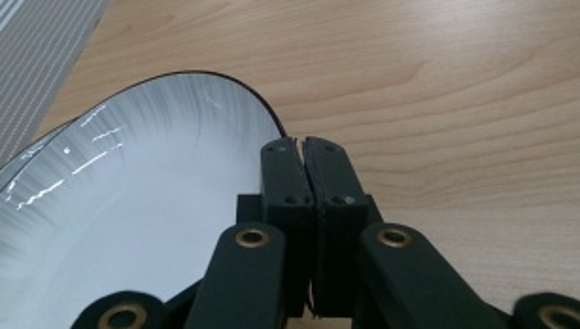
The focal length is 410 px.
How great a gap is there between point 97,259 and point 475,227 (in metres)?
0.168

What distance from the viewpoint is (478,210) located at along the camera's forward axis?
0.541 ft

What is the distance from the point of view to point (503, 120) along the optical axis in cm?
18.3

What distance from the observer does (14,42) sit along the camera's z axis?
394 mm

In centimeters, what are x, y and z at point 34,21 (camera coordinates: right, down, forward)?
(-26.6, -14.9, 40.5)

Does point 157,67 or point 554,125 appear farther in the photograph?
point 157,67

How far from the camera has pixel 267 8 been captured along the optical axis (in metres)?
0.285

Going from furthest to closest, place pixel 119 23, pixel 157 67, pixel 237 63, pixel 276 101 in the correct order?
pixel 119 23 > pixel 157 67 > pixel 237 63 > pixel 276 101

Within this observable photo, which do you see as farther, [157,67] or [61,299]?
[157,67]

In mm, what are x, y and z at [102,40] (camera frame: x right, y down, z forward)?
(-160, -106, 336)

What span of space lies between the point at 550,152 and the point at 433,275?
0.443 feet

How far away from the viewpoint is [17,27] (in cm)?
41.1

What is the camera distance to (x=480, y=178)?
0.563ft

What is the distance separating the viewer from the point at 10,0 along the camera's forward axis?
0.464 m

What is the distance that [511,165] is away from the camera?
0.171m

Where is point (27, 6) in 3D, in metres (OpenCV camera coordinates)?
(-0.296, -0.178, 0.436)

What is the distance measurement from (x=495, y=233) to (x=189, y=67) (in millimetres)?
208

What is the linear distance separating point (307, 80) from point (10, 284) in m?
0.184

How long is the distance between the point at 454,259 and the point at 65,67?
0.325m

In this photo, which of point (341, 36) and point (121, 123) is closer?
point (121, 123)

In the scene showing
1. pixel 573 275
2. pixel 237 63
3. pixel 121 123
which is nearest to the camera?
pixel 573 275

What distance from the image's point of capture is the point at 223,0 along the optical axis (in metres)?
0.309

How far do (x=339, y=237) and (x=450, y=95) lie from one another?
14.4cm
